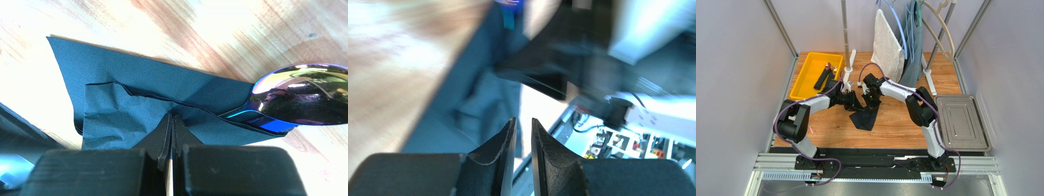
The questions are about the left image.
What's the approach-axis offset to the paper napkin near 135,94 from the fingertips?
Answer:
around 1.4 cm
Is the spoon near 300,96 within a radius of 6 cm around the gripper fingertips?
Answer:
no
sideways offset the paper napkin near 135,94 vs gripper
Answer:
3.0 cm left
